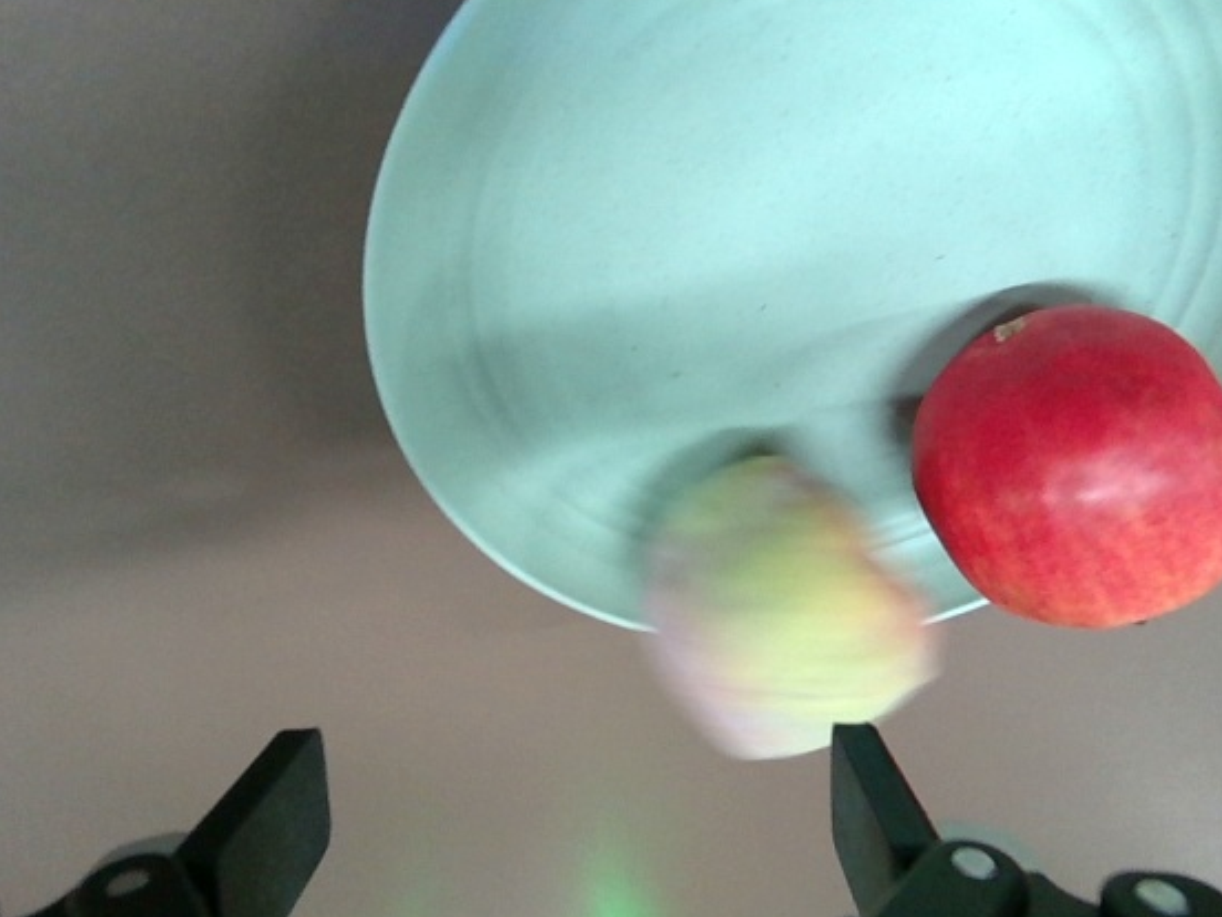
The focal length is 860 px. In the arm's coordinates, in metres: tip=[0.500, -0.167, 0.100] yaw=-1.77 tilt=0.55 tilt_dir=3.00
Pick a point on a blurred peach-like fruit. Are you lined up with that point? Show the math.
Blurred peach-like fruit: at (786, 608)
Where the gripper would land: (579, 431)
Gap right in the image ≈ 0.050 m
Gap up in the image ≈ -0.017 m
Image right, in the arm's axes = (cos(yaw), sin(yaw)) = (cos(-1.77), sin(-1.77)) = (-0.198, -0.980)
Image up, in the arm's axes = (-sin(yaw), cos(yaw)) = (0.980, -0.198)
Move = gap right × image right + gap up × image up = 0.050 × (-0.198, -0.980) + (-0.017) × (0.980, -0.198) = (-0.027, -0.046) m
Goal = tip + move = (0.500, -0.167) + (-0.027, -0.046) = (0.473, -0.213) m
Length of the move = √((-0.027)² + (-0.046)²) = 0.053 m
Lined up (within 0.02 m)? 0.053 ≥ 0.02, so no
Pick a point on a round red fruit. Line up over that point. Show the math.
Round red fruit: at (1085, 466)
Where the gripper would land: (579, 431)
Gap right in the image ≈ 0.113 m
Gap up in the image ≈ 0.025 m (measured parallel to the ground, though from here the point appears below the landing spot)
Image right, in the arm's axes = (cos(yaw), sin(yaw)) = (cos(-1.77), sin(-1.77)) = (-0.198, -0.980)
Image up, in the arm's axes = (-sin(yaw), cos(yaw)) = (0.980, -0.198)
Move = gap right × image right + gap up × image up = 0.113 × (-0.198, -0.980) + 0.025 × (0.980, -0.198) = (0.002, -0.116) m
Goal = tip + move = (0.500, -0.167) + (0.002, -0.116) = (0.502, -0.283) m
Length of the move = √(0.002² + (-0.116)²) = 0.116 m
Lined up already (within 0.02 m)? 0.116 ≥ 0.02, so no
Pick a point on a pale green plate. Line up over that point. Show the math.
Pale green plate: at (656, 229)
Where the gripper would land: (579, 431)
Gap right in the image ≈ 0.022 m
Gap up in the image ≈ 0.059 m
Image right, in the arm's axes = (cos(yaw), sin(yaw)) = (cos(-1.77), sin(-1.77)) = (-0.198, -0.980)
Image up, in the arm's axes = (-sin(yaw), cos(yaw)) = (0.980, -0.198)
Move = gap right × image right + gap up × image up = 0.022 × (-0.198, -0.980) + 0.059 × (0.980, -0.198) = (0.053, -0.033) m
Goal = tip + move = (0.500, -0.167) + (0.053, -0.033) = (0.553, -0.200) m
Length of the move = √(0.053² + (-0.033)²) = 0.062 m
Lined up already (within 0.02 m)? 0.062 ≥ 0.02, so no
